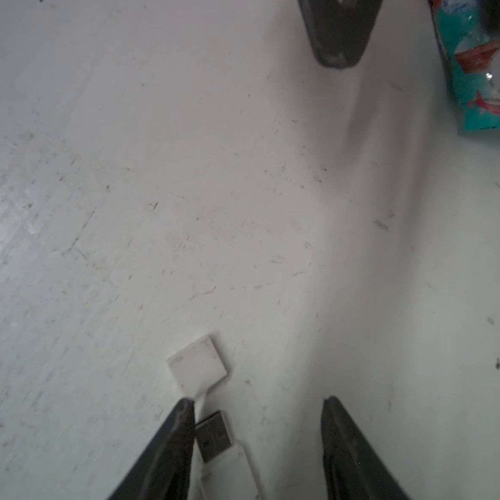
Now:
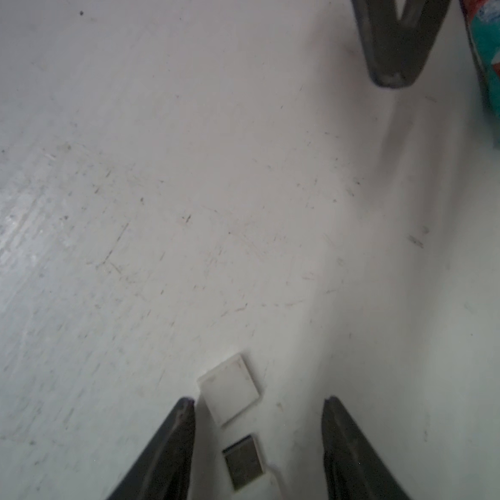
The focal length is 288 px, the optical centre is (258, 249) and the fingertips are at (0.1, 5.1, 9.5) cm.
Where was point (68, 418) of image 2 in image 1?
[36, 401]
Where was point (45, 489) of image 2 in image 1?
[15, 469]
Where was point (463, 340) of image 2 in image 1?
[427, 317]
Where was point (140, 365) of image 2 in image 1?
[108, 348]
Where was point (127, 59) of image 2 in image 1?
[90, 48]
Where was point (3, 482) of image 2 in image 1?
out of view
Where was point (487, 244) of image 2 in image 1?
[450, 227]
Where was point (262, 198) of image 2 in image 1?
[230, 185]
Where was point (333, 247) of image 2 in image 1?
[300, 231]
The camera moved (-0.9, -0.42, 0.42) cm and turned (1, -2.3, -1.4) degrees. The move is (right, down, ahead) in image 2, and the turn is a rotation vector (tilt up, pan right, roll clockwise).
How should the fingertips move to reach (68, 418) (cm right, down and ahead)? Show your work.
Match in image 1: (36, 401)
Lens distortion: small
Without the rotation = (36, 401) rotated by (-1, 2.3, 1.4) degrees = (48, 398)
Disparity in x = 48 - 68 = -20 px
Pixels from centre = 48 - 258 = -210 px
Depth = (focal length * move right - pixels from centre * move ahead) / disparity = (288 * (-0.9) - (-210) * 0.42) / (-20) = (-259.2 - (-88.2)) / (-20) = -171 / (-20) = 8.6 cm
Right of the camera ~ -5.7 cm
Down from the camera ~ 4.7 cm
From the fingertips = (right, down, depth) - fingertips = (-5.7, 4.7, 8.6) - (0.1, 5.1, 9.5) = (-5.8, -0.4, -0.9) cm
Would closing now pinch that exact spot? no
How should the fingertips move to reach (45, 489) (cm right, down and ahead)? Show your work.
Match in image 1: (15, 469)
Lens distortion: small
Without the rotation = (15, 469) rotated by (-1, 2.3, 1.4) degrees = (26, 464)
Disparity in y = 464 - 489 = -25 px
Pixels from centre = 464 - 249 = 215 px
Depth = (focal length * move down - pixels from centre * move ahead) / disparity = (288 * (-0.42) - 215 * 0.42) / (-25) = (-120.96 - 90.3) / (-25) = -211.26 / (-25) = 8.5 cm
Right of the camera ~ -6.3 cm
Down from the camera ~ 6.6 cm
From the fingertips = (right, down, depth) - fingertips = (-6.3, 6.6, 8.5) - (0.1, 5.1, 9.5) = (-6.4, 1.5, -1.0) cm
Would closing now pinch that exact spot? no
